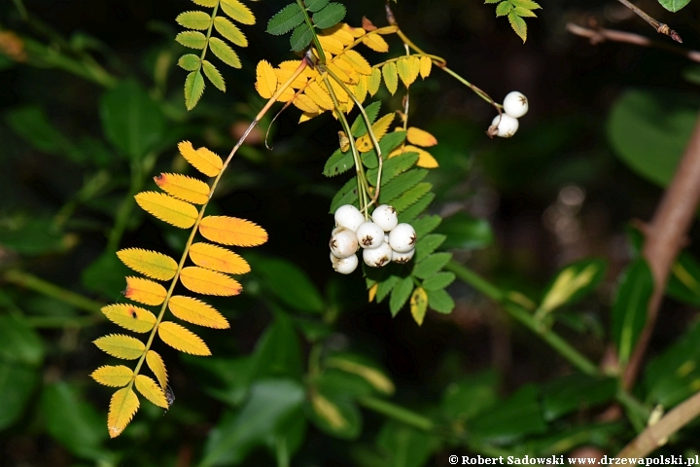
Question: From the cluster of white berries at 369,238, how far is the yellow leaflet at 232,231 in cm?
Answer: 4.9

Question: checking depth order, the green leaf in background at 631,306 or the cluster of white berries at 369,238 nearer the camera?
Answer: cluster of white berries

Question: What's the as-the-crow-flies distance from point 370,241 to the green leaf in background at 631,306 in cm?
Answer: 26.2

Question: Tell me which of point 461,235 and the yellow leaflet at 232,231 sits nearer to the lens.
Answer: yellow leaflet at 232,231

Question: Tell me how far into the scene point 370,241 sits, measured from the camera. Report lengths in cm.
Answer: 35.9

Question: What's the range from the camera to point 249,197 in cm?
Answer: 65.4

